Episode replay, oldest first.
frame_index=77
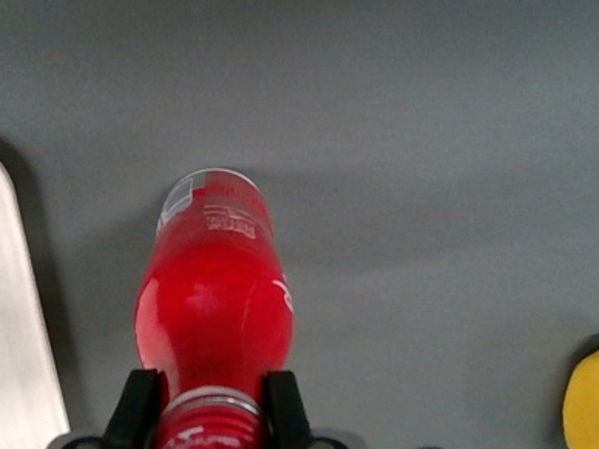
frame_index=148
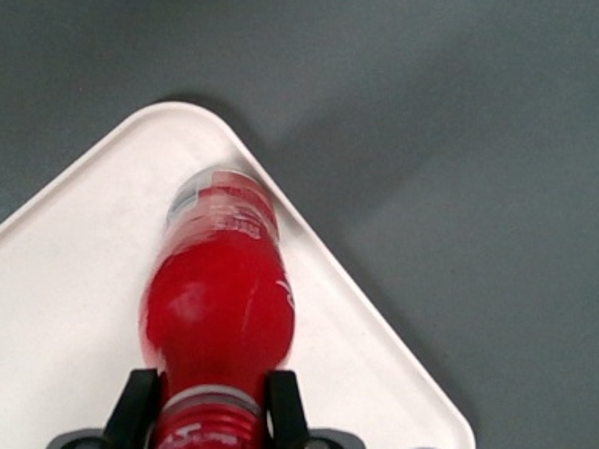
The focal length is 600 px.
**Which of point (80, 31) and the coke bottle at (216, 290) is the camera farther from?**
point (80, 31)

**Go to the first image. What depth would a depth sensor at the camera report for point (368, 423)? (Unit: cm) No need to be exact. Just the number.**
34

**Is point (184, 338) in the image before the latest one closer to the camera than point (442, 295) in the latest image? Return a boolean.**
True

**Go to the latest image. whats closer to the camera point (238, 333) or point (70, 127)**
point (238, 333)

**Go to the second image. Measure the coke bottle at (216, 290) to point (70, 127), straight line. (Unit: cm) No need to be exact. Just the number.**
15

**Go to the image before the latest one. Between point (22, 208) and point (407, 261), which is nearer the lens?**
point (22, 208)

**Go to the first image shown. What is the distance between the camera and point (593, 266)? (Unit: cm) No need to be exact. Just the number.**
34

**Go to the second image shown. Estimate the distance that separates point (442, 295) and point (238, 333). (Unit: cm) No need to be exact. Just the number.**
19

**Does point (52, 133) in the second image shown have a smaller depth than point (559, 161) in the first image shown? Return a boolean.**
True

